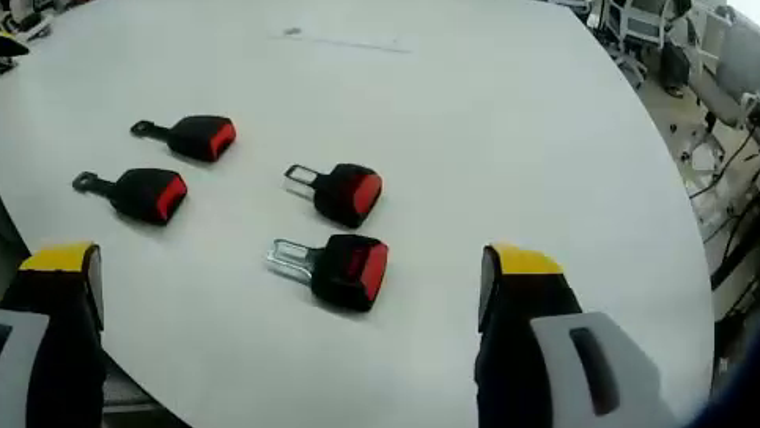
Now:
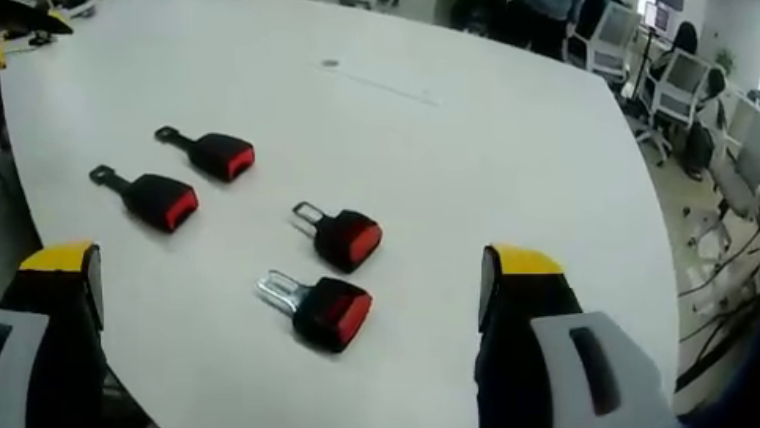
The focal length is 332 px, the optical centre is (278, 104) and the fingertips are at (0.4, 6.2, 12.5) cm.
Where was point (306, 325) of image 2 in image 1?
[326, 288]
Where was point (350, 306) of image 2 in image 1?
[367, 259]
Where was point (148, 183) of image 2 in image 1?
[133, 178]
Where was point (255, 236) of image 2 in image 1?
[252, 209]
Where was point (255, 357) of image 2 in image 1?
[279, 333]
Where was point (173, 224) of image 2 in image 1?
[166, 214]
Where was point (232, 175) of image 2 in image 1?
[216, 154]
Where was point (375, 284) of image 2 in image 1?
[386, 231]
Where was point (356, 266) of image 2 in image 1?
[363, 218]
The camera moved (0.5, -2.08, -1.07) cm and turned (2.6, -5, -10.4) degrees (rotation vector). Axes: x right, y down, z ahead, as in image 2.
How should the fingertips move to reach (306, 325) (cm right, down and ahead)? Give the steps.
Match in image 1: (326, 288)
Lens distortion: too large to triangulate
Depth by eye ≈ 19.4 cm
Right of the camera ≈ 2.0 cm
Down from the camera ≈ 15.5 cm
Offset = (right, down, depth) - fingertips = (2.0, 15.5, 19.4) - (0.4, 6.2, 12.5) = (1.6, 9.3, 6.9) cm
Between the fingers? no
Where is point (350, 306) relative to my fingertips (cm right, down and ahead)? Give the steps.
Match in image 1: (367, 259)
Lens distortion: too large to triangulate
Depth by eye ≈ 19.9 cm
Right of the camera ≈ 5.1 cm
Down from the camera ≈ 14.3 cm
Offset = (right, down, depth) - fingertips = (5.1, 14.3, 19.9) - (0.4, 6.2, 12.5) = (4.7, 8.1, 7.4) cm
Between the fingers? no
